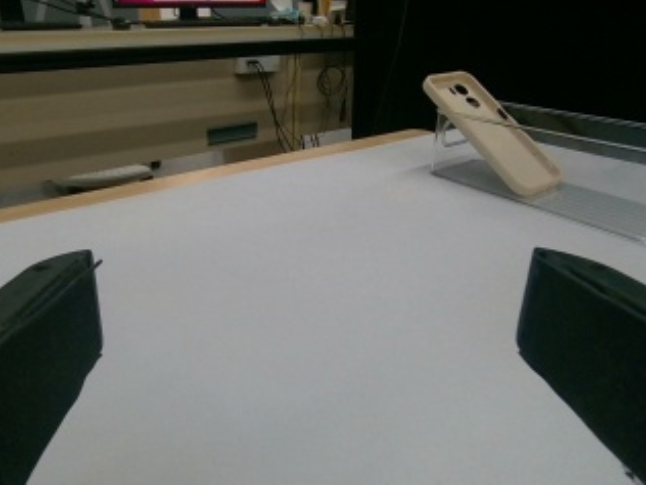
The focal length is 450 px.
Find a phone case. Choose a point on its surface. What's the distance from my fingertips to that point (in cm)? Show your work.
Where the fingertips would meet: at (298, 269), depth ≈ 11.4 cm
Phone case: at (528, 172), depth ≈ 43.6 cm
Ahead = object depth − fingertip depth = 43.6 − 11.4 = 32.2 cm
Right of the fingertips ≈ 25.5 cm
Down from the fingertips ≈ -7.3 cm
Straight-line distance = √(ahead² + right² + down²) = √(32.2² + 25.5² + (-7.3)²) = 41.7 cm
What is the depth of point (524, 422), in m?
0.200
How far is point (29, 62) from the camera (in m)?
0.974
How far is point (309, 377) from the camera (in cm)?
22.7
